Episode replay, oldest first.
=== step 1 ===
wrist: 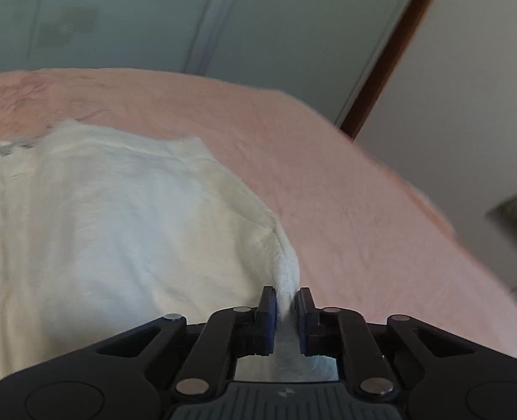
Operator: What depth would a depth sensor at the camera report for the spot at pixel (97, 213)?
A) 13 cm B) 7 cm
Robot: A
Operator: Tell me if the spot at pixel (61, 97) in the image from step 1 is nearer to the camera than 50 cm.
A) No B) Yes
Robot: B
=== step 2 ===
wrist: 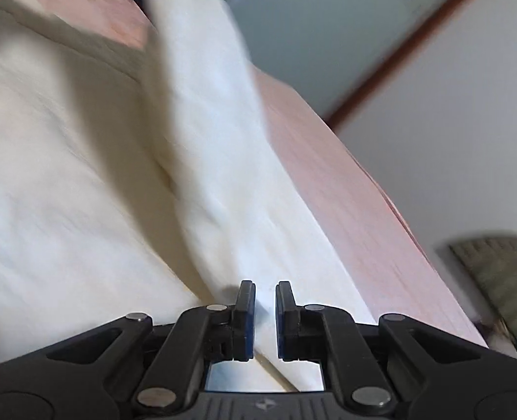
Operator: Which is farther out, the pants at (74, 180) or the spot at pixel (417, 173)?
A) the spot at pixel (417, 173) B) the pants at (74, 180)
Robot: A
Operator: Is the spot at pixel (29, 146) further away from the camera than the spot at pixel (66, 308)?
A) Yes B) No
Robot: A
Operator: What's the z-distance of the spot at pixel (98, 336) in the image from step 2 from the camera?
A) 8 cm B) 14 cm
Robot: A
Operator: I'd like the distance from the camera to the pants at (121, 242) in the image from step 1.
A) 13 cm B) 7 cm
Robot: A
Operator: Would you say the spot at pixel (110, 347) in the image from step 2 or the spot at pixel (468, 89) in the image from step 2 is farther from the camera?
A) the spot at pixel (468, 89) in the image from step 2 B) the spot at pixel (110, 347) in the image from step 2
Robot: A
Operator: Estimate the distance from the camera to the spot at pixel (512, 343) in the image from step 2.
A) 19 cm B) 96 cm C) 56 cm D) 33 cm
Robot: B
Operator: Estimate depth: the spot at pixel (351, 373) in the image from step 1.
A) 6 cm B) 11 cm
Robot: A
